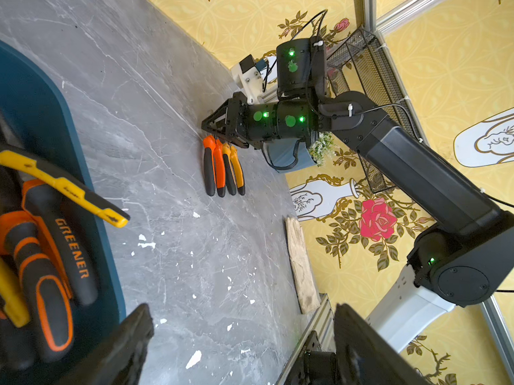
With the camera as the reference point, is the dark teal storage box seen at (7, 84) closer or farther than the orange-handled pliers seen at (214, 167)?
Closer.
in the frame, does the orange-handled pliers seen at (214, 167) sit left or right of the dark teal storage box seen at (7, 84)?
Right.
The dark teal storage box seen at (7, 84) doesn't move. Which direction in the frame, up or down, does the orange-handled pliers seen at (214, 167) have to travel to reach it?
Up.
